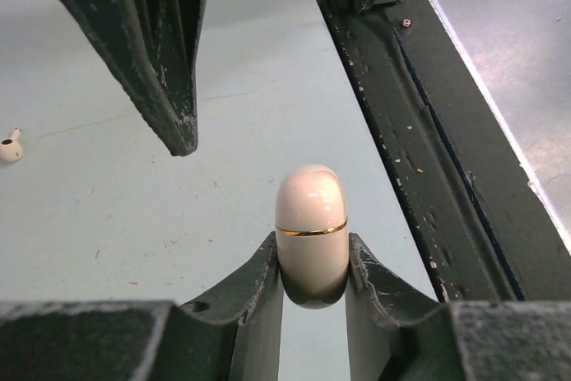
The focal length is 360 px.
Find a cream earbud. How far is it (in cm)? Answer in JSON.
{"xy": [10, 151], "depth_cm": 28.3}
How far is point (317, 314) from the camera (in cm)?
26.4
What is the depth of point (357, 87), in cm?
34.8
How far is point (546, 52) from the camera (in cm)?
38.6
